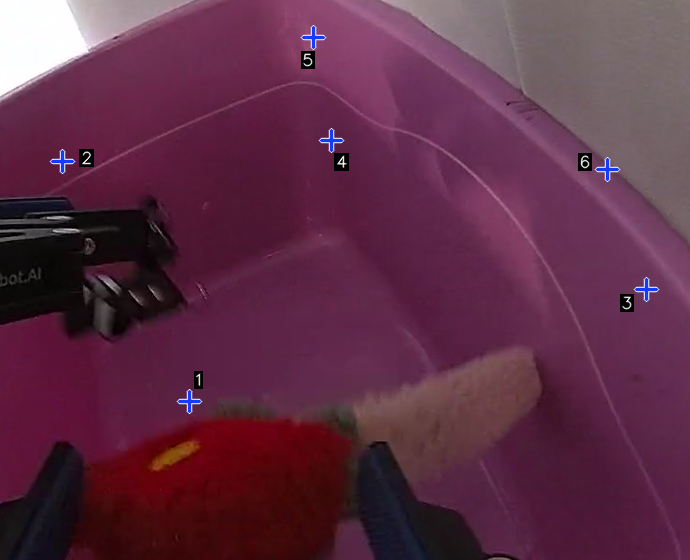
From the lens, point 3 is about fourteen centimetres away.
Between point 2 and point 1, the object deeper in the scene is point 1.
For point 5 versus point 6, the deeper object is point 5.
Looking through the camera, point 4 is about thirty-two centimetres away.
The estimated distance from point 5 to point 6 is eighteen centimetres.
